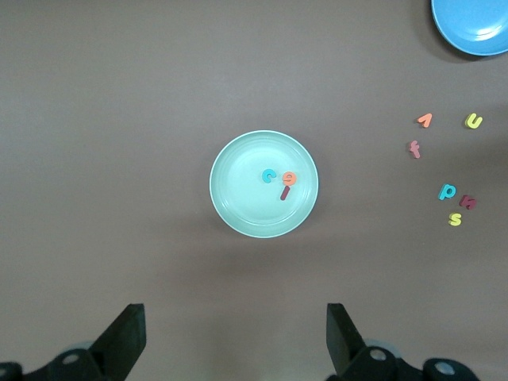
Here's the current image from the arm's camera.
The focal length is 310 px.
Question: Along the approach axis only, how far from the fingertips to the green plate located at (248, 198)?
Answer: Roughly 41.8 cm.

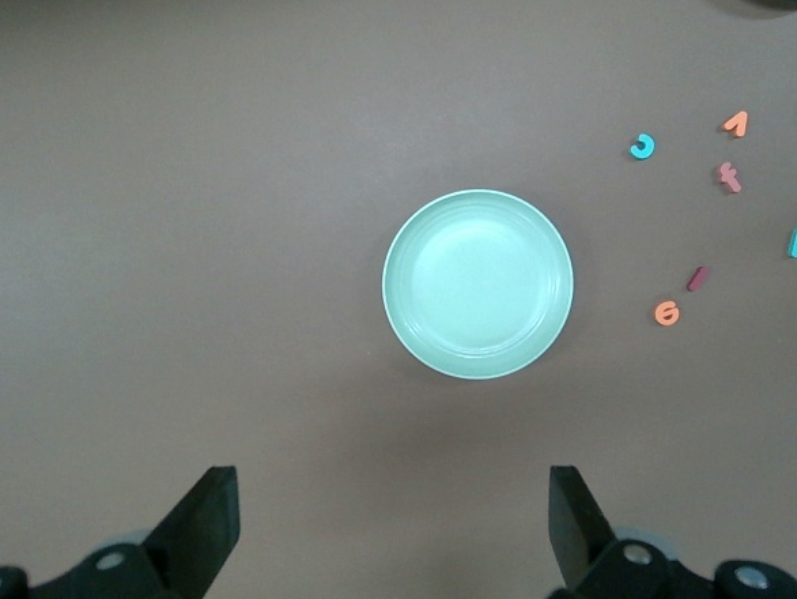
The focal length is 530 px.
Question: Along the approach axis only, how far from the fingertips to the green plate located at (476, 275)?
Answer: Roughly 40.2 cm.

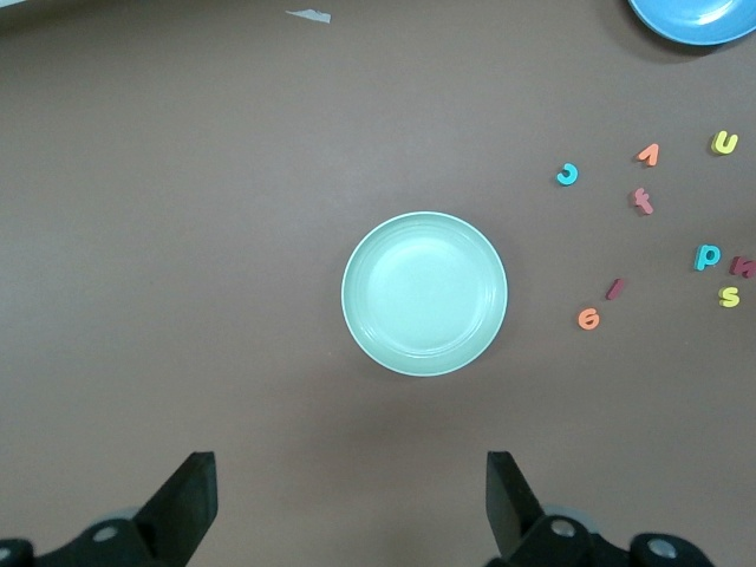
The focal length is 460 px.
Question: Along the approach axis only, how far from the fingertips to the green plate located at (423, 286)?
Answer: Roughly 40.2 cm.

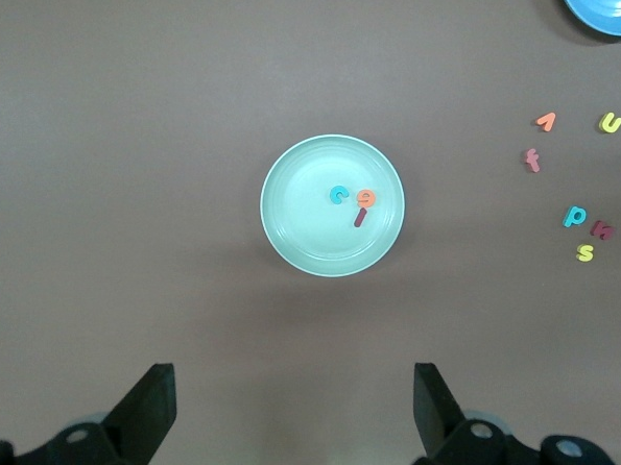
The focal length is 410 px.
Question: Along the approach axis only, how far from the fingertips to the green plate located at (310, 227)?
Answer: Roughly 41.4 cm.

